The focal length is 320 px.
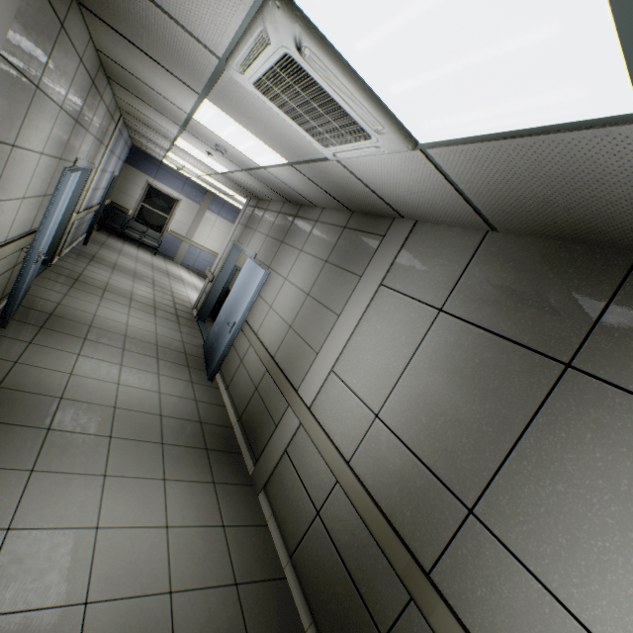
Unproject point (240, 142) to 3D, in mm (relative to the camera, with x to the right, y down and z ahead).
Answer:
(-882, -2022, 3688)

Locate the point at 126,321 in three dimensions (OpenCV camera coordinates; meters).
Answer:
(-3.43, 0.10, 5.70)

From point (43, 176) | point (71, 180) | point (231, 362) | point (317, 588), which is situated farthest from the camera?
point (231, 362)

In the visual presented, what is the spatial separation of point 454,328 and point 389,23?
1.83 metres

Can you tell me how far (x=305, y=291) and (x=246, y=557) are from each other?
288 centimetres

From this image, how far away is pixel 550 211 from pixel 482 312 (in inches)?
29.5

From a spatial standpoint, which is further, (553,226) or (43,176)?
(43,176)

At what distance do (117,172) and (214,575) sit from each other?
38.4 ft

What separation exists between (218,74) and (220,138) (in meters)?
1.83

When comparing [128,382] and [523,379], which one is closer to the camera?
[523,379]

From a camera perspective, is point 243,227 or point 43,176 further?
point 243,227

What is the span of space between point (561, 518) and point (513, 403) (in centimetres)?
58

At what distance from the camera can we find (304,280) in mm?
4359

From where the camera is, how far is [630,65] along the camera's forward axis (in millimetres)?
890

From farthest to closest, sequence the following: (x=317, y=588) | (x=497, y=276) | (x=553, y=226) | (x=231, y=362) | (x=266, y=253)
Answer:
(x=266, y=253), (x=231, y=362), (x=317, y=588), (x=497, y=276), (x=553, y=226)

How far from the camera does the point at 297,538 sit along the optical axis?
280 cm

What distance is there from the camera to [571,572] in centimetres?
146

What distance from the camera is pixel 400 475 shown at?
89.4 inches

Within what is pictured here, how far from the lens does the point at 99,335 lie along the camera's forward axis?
4789 millimetres

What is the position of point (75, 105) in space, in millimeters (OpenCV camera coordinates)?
(-2642, -2317, 3473)

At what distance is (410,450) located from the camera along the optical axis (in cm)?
227

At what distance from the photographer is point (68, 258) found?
7195mm

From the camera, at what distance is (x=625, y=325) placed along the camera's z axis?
162cm
